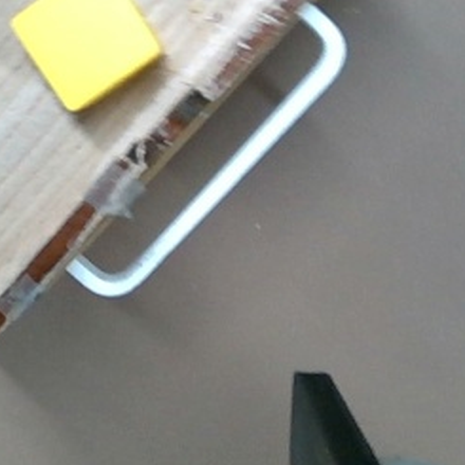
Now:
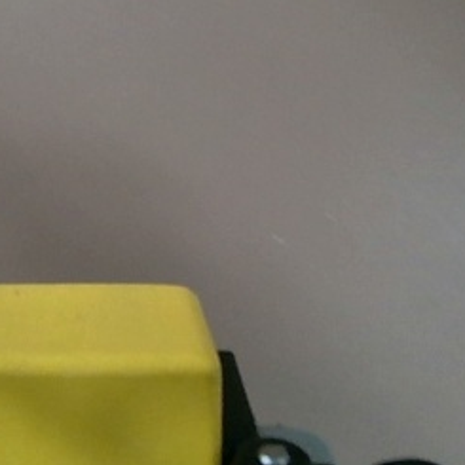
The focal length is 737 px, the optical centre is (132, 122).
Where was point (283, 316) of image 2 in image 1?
out of view
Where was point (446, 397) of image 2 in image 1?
out of view
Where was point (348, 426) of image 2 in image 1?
out of view
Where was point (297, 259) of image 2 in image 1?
out of view
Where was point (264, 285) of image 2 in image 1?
out of view
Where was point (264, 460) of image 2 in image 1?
on the gripper
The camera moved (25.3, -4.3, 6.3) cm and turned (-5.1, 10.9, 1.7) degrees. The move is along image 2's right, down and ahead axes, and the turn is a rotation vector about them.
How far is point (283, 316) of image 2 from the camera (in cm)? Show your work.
Same point in image 1: out of view, so can't triangulate
Estimated depth ~ 45.4 cm
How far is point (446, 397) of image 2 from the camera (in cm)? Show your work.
Same point in image 1: out of view, so can't triangulate
Estimated depth ~ 46.7 cm
